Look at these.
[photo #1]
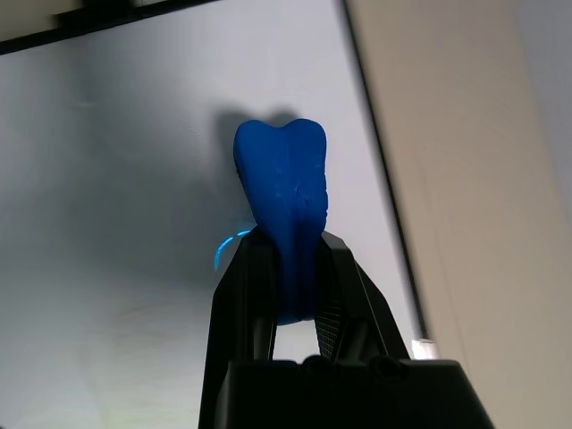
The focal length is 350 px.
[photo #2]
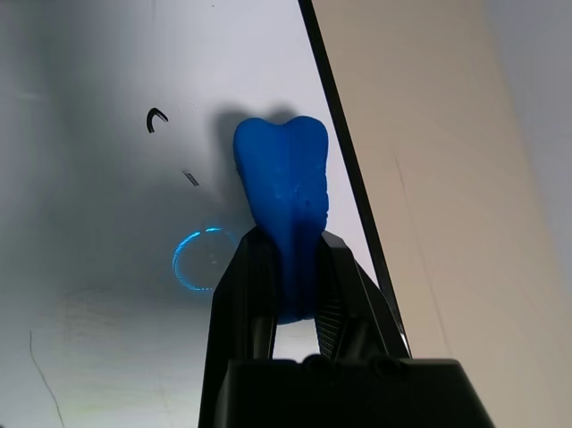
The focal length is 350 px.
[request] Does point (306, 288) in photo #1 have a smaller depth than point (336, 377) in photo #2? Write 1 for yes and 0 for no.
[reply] 0
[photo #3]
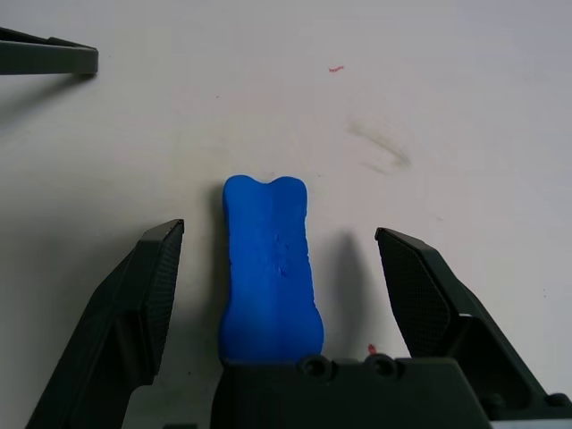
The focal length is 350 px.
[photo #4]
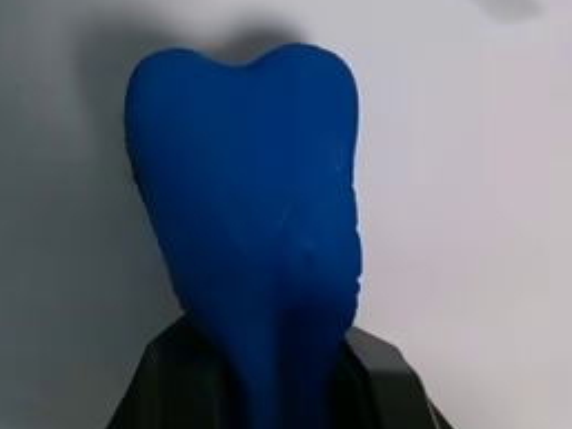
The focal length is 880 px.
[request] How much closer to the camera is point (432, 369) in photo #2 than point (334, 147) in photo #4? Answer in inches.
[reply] 2.4 in
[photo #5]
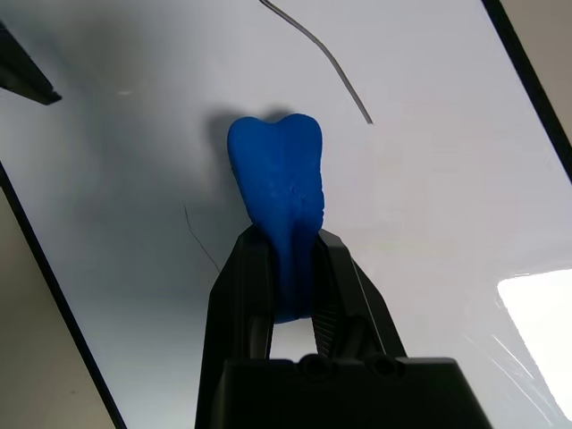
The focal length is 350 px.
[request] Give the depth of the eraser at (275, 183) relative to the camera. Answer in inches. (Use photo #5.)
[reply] 4.7 in
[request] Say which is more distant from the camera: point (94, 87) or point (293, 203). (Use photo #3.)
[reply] point (94, 87)
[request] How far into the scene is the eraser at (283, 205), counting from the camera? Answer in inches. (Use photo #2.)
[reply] 4.6 in
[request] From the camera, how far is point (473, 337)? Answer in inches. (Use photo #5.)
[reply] 6.6 in
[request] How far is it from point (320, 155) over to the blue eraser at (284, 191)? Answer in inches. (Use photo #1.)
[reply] 0.8 in
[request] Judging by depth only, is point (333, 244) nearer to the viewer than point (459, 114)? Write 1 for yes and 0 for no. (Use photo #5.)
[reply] 1
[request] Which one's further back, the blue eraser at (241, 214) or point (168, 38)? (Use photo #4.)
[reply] point (168, 38)
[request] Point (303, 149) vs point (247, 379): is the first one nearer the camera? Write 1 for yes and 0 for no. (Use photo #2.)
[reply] 0
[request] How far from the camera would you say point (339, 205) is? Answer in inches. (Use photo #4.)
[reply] 4.9 in
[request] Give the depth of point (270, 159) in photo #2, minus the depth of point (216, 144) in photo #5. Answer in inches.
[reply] -1.4 in
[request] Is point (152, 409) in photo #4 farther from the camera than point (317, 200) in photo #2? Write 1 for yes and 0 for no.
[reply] 0
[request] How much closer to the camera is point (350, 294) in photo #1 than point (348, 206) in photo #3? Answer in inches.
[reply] 3.1 in
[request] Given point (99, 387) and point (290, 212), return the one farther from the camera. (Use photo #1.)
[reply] point (99, 387)
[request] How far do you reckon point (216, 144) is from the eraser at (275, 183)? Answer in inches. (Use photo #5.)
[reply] 1.8 in
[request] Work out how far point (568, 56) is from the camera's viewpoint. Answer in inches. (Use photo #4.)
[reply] 6.2 in
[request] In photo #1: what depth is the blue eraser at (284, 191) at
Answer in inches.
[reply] 4.6 in
